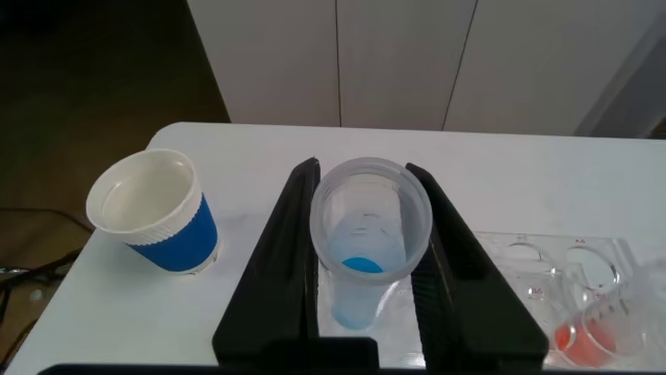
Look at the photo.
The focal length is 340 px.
Give me the direct distance from the blue-banded white cup near column 156, row 213 to the spot at pixel column 79, row 105. Use centimetres. Answer in a sentence.

Between the blue-banded white cup near column 156, row 213 and the spot at pixel column 79, row 105, the distance is 199.2 cm.

Give me the direct distance from the spot at pixel column 526, row 120 to the spot at pixel column 399, row 40. Use centimetres. Answer in a sentence.

Between the spot at pixel column 526, row 120 and the spot at pixel column 399, row 40, the distance is 46.4 cm.

Give me the direct distance from the spot at pixel column 568, row 81 to the spot at pixel column 530, row 17. Use centimetres. Answer in a sentence.

Between the spot at pixel column 568, row 81 and the spot at pixel column 530, row 17, the distance is 19.5 cm.

Give me the direct distance from the spot at pixel column 22, row 178 to the spot at pixel column 365, row 88. Use centimetres. Answer in a sentence.

Between the spot at pixel column 22, row 178 and the spot at pixel column 365, row 88, the distance is 155.0 cm.

how far away is the blue-banded white cup near column 156, row 213 from the camera in this shot
Use centimetres. Answer in a sentence.

From the look of it, the blue-banded white cup near column 156, row 213 is 24.9 cm from the camera.

